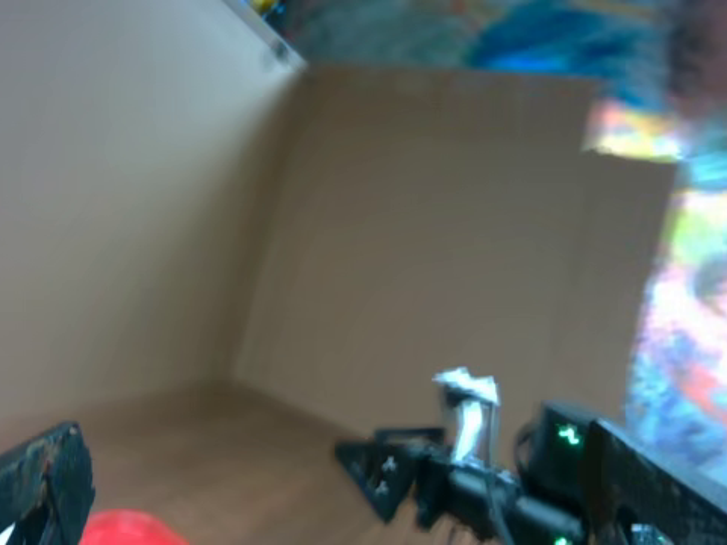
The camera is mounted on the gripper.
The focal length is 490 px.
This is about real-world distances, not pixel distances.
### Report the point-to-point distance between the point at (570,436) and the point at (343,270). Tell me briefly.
roughly 73.6 cm

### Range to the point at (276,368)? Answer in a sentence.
It's about 112.0 cm away.

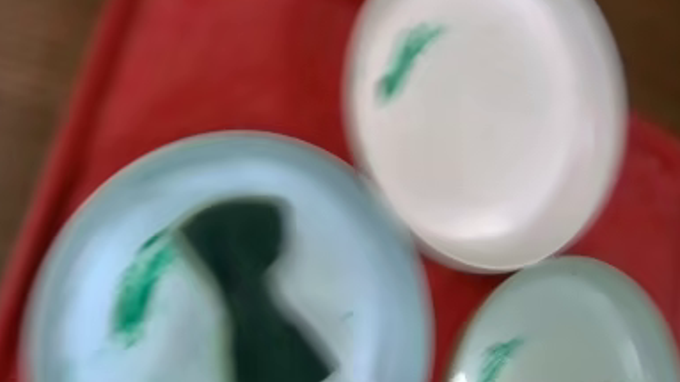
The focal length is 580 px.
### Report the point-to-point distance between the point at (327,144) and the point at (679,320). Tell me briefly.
roughly 28.0 cm

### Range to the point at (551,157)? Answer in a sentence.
It's about 36.7 cm away.

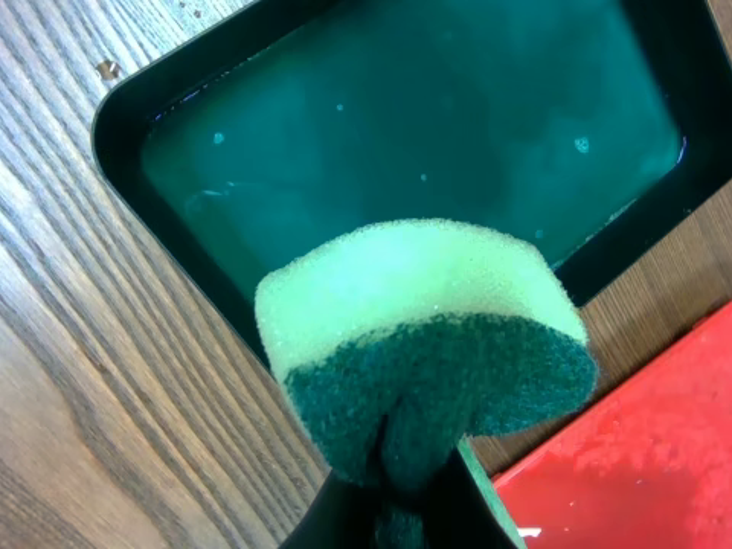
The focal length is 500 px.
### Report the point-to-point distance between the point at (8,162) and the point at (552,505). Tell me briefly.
roughly 32.6 cm

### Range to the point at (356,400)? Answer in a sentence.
It's about 6.5 cm away.

